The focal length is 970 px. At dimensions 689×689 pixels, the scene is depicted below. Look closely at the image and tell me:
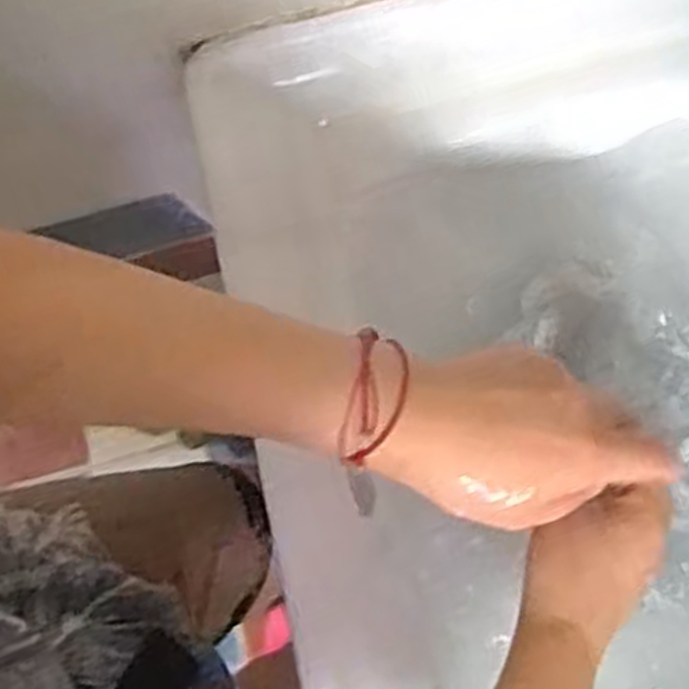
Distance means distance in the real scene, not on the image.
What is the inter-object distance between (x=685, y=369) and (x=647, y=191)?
0.116 m

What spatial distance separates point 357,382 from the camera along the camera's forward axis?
410 millimetres

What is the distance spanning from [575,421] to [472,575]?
0.177 meters

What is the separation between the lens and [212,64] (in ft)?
1.898

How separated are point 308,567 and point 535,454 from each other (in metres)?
0.201

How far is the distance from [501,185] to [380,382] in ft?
0.788

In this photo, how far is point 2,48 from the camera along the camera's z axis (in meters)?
0.551

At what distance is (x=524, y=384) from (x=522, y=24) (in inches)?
10.36

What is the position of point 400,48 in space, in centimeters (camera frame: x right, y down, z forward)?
(3.4, -18.3, 58.0)

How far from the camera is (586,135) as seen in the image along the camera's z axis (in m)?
0.600

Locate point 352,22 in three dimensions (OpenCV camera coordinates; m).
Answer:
(0.005, -0.197, 0.577)

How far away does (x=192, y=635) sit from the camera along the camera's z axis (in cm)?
53.7

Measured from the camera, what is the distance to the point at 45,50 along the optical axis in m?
0.560

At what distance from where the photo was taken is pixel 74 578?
0.523 metres

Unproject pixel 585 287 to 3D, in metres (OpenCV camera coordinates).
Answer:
(0.154, -0.036, 0.603)

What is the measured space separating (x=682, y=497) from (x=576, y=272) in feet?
0.494

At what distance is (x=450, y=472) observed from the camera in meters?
0.413

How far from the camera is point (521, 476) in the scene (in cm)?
41.2
